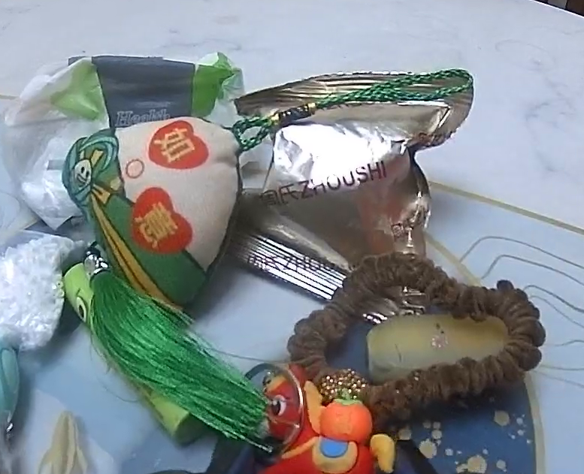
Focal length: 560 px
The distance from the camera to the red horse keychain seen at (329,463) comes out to 5.4 in.
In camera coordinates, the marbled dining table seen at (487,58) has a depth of 13.6 in.
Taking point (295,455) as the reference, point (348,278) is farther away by 2.1 in.
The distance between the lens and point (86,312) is 7.4 in.
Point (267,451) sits 5.8 in from the camera.
